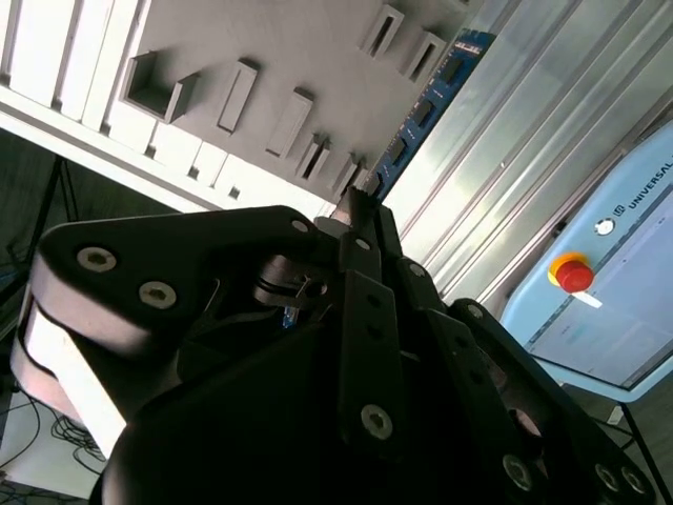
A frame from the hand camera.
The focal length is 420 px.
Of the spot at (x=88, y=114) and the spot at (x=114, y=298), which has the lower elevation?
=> the spot at (x=88, y=114)
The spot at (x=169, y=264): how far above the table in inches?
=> 11.4 inches
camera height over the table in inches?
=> 14.1 inches
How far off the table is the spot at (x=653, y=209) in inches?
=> 1.3 inches
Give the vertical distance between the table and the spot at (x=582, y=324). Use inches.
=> 1.3 inches
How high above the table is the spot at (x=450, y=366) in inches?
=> 11.7 inches
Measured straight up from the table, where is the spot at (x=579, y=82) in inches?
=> 0.0 inches
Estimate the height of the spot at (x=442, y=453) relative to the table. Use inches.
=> 12.3 inches
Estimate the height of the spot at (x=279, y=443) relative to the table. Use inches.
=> 12.6 inches
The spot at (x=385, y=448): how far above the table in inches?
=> 12.5 inches
